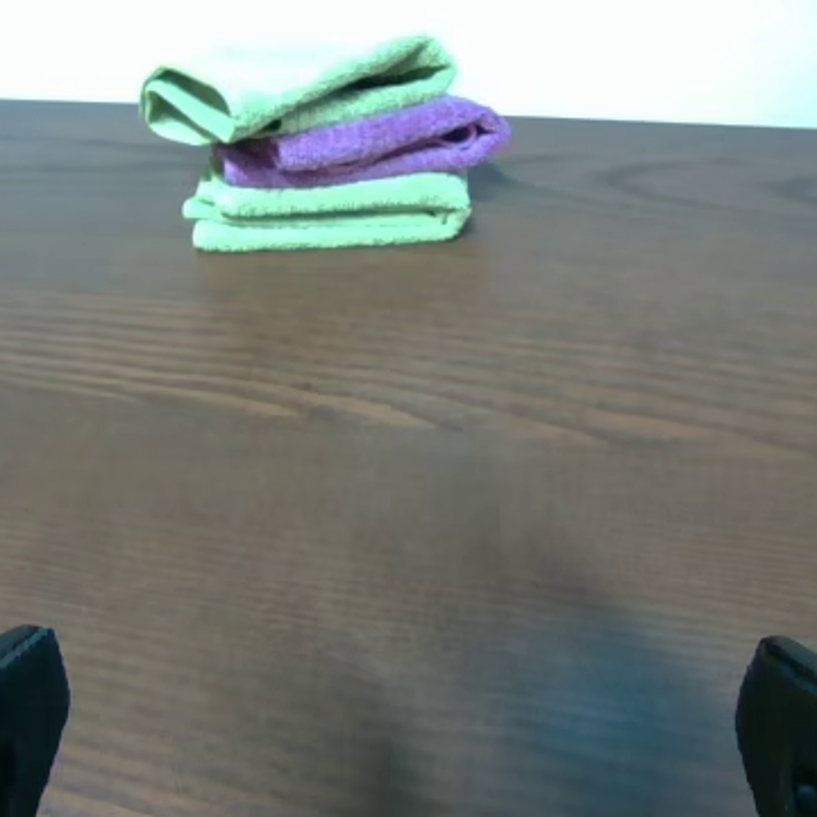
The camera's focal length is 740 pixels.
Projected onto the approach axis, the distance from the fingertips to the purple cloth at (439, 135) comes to 36.7 centimetres.
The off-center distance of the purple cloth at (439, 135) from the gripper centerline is 2.4 centimetres right.
